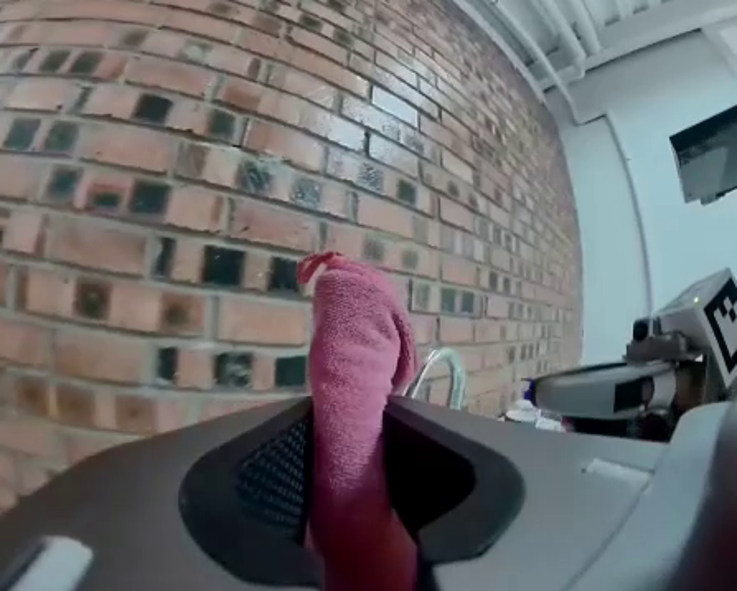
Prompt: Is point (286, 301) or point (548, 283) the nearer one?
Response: point (286, 301)

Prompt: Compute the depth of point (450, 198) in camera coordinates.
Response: 48.8 cm

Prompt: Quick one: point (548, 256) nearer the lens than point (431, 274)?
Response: no

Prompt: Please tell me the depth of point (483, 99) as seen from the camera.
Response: 63.5 cm

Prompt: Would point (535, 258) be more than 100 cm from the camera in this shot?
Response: no

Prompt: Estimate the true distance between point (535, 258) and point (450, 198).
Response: 46.8 cm

